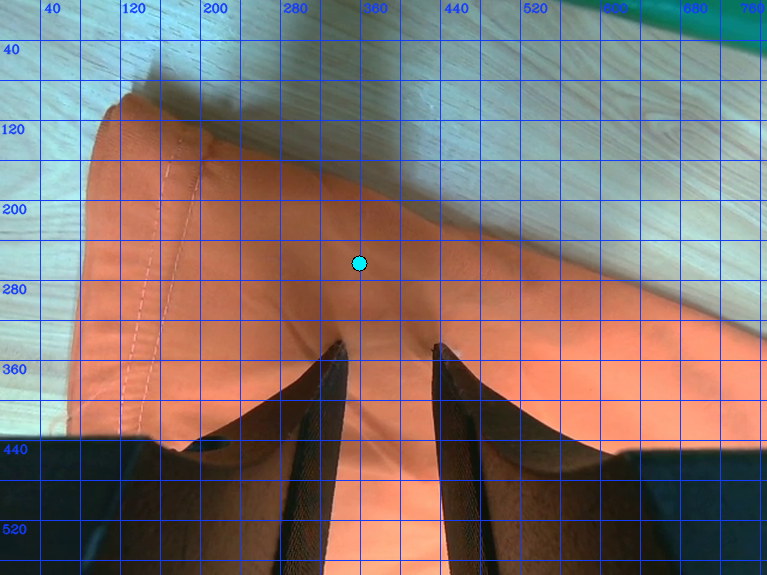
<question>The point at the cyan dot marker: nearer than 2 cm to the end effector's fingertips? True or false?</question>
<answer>false</answer>
